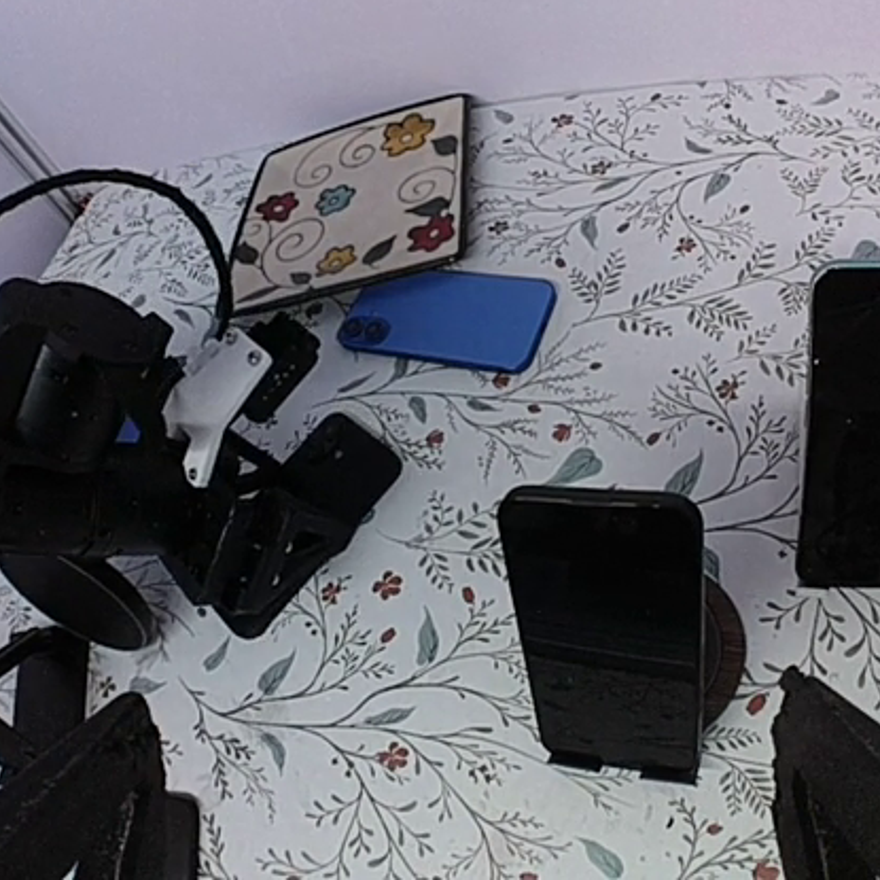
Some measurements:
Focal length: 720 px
From the end effector fingertips to the black phone near [605, 562] it is six inches.
